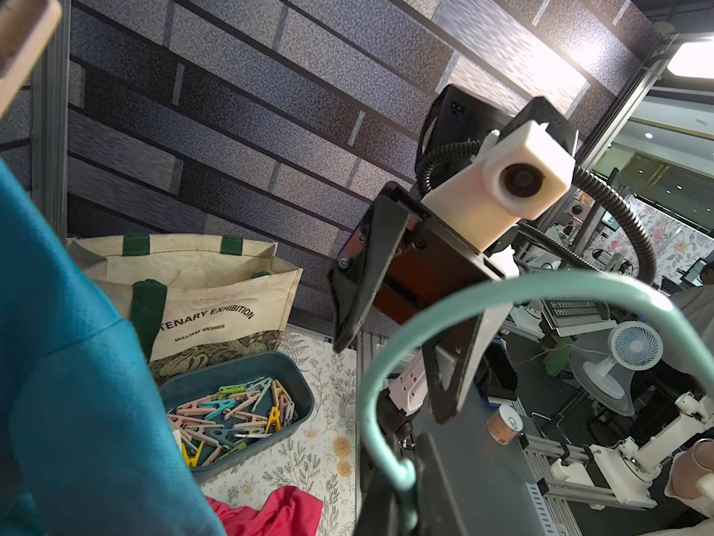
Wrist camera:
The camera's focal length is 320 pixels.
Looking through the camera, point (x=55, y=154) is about 72.0 centimetres away.
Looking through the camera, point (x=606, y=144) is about 66.5 centimetres away.
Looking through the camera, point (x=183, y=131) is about 70.5 centimetres away.
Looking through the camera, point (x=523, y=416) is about 94.4 centimetres away.
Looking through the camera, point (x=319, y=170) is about 73.3 centimetres away.
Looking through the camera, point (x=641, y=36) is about 58.0 centimetres away.
